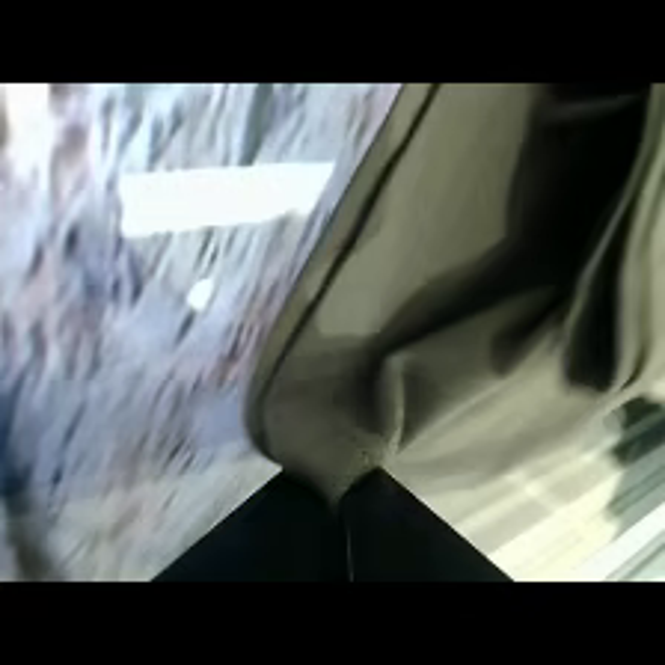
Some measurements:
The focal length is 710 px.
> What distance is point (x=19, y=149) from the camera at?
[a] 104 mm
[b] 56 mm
[a] 104 mm
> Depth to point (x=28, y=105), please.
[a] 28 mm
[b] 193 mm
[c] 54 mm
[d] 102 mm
[d] 102 mm
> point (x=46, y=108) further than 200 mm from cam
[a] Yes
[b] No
[b] No
